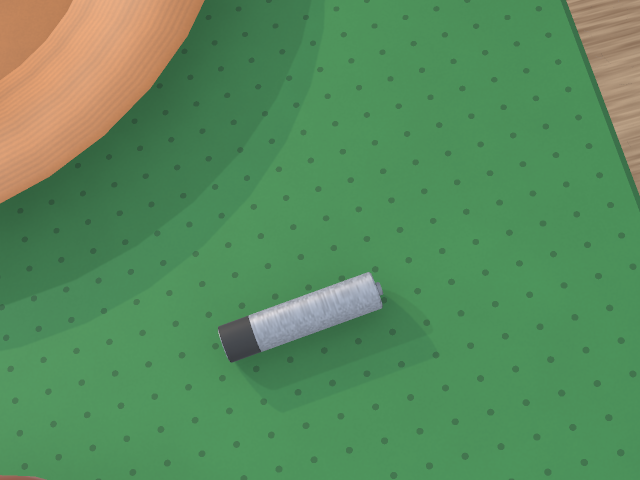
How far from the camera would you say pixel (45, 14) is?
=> 428 mm.
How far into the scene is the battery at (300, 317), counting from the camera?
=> 369 mm.
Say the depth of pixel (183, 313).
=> 385 mm.
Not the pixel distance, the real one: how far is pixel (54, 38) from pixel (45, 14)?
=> 10 mm.
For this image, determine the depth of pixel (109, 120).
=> 392 mm.
